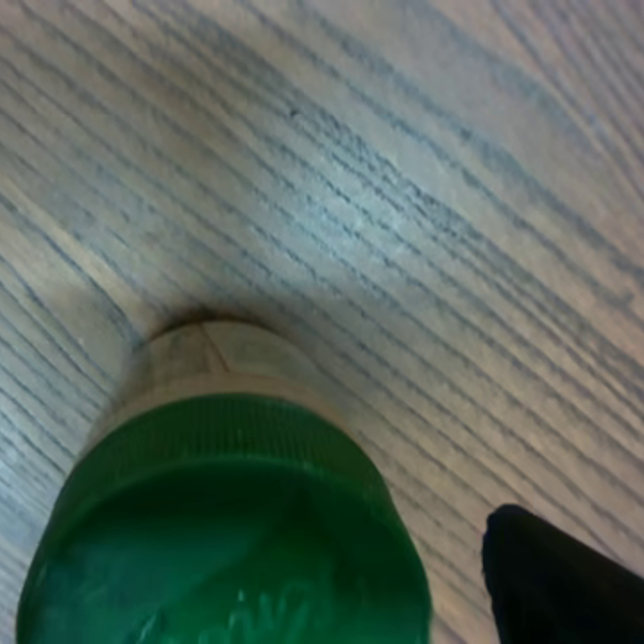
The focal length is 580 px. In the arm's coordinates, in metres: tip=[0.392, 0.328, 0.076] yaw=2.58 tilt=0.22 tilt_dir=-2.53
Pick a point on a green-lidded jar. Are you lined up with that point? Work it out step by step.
Green-lidded jar: at (224, 539)
Where the gripper would land: (240, 532)
Error right in the image ~ -0.003 m
Error up in the image ~ 0.006 m
Image right, in the arm's axes = (cos(yaw), sin(yaw)) = (cos(2.58), sin(2.58)) = (-0.846, 0.533)
Image up, in the arm's axes = (-sin(yaw), cos(yaw)) = (-0.533, -0.846)
Move = error right * image right + error up * image up = -0.003 * (-0.846, 0.533) + 0.006 * (-0.533, -0.846) = (-0.001, -0.007) m
Target = tip + move = (0.392, 0.328) + (-0.001, -0.007) = (0.391, 0.321) m
Length of the move = sqrt((-0.001)**2 + (-0.007)**2) = 0.007 m
Lined up (within 0.02 m)? 0.007 < 0.02, so yes
